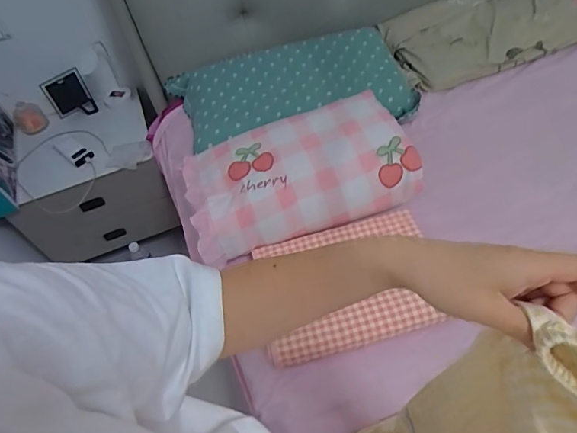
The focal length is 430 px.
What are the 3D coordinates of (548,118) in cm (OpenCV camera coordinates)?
(66.5, -25.2, 109.8)

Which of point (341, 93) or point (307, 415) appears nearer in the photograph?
point (307, 415)

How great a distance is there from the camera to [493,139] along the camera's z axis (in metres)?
1.10

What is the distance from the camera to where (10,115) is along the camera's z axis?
1.29m

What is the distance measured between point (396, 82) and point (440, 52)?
0.734ft

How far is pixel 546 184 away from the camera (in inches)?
38.75

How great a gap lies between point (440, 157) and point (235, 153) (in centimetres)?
52.4

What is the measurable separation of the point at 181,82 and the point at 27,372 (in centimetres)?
112.2

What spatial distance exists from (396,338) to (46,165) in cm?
110.8

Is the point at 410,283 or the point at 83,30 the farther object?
the point at 83,30

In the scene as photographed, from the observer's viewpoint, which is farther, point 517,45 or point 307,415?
point 517,45

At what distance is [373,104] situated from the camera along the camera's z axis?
101.8 centimetres

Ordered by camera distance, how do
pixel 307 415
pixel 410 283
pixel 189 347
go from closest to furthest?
pixel 410 283, pixel 189 347, pixel 307 415

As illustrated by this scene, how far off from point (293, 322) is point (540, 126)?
3.318 feet

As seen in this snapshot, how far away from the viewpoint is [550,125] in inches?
42.72

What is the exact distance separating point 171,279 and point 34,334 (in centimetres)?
14.3

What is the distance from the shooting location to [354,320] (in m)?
0.81

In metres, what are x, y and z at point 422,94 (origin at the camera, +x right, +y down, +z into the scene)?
(0.386, -0.351, 1.227)

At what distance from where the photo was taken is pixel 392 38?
1357 mm

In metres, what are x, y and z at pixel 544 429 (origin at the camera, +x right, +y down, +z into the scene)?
(0.162, 0.135, 0.277)

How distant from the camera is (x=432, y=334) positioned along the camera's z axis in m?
0.78

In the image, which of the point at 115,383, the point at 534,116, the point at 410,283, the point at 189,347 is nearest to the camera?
the point at 115,383

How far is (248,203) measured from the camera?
0.90 metres
